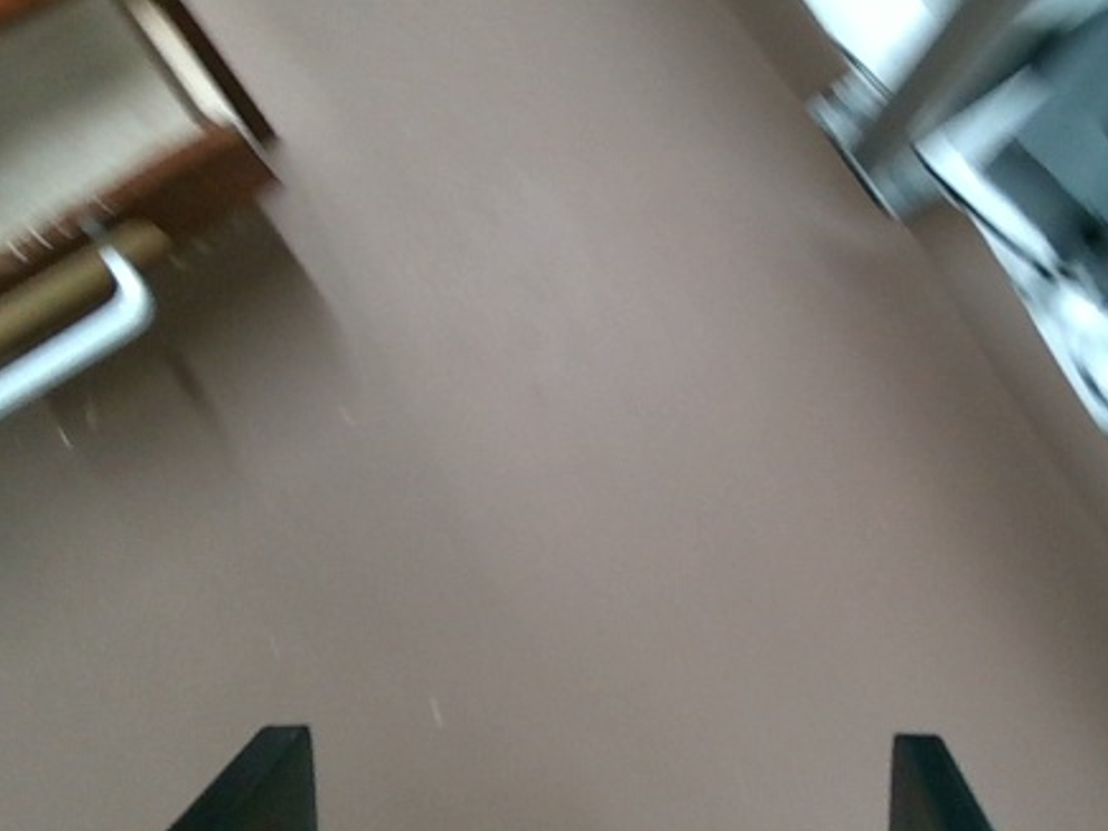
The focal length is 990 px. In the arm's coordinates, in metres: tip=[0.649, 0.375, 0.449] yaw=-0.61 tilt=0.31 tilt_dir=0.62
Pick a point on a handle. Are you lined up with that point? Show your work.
Handle: at (125, 313)
Spot straight below the gripper: (577, 624)
Error right in the picture ~ -0.215 m
Error up in the picture ~ 0.154 m
Picture right, in the arm's axes = (cos(yaw), sin(yaw)) = (cos(-0.61), sin(-0.61)) = (0.820, -0.573)
Picture up, in the arm's axes = (-sin(yaw), cos(yaw)) = (0.573, 0.820)
Move = error right * picture right + error up * picture up = -0.215 * (0.820, -0.573) + 0.154 * (0.573, 0.820) = (-0.088, 0.249) m
Goal = tip + move = (0.649, 0.375) + (-0.088, 0.249) = (0.561, 0.624) m
Length of the move = sqrt((-0.088)**2 + 0.249**2) = 0.264 m
Lined up (within 0.02 m)? 0.264 >= 0.02, so no
